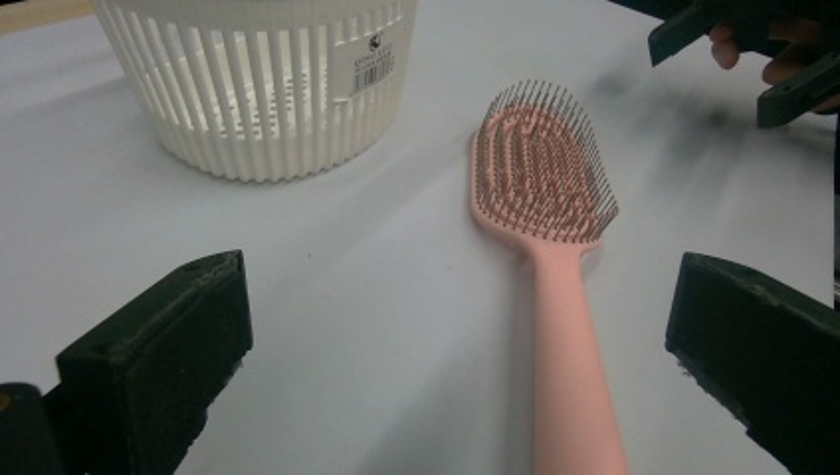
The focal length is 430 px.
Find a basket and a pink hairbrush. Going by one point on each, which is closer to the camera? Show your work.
Basket: at (266, 78), depth: about 18.3 cm
Pink hairbrush: at (543, 202), depth: about 23.0 cm
Compare the depths: 18.3 < 23.0
Closer to the camera: basket
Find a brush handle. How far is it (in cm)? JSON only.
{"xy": [579, 450], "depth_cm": 13.3}
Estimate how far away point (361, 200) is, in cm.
23.0
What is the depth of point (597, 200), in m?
0.253
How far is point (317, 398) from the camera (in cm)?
16.0
